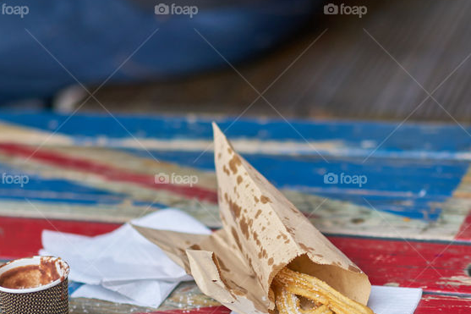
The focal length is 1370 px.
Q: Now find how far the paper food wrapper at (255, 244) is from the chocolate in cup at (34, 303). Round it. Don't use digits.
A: eighteen centimetres
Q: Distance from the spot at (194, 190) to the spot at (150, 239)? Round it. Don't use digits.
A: nineteen centimetres
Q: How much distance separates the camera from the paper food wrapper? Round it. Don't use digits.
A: one hundred seven centimetres
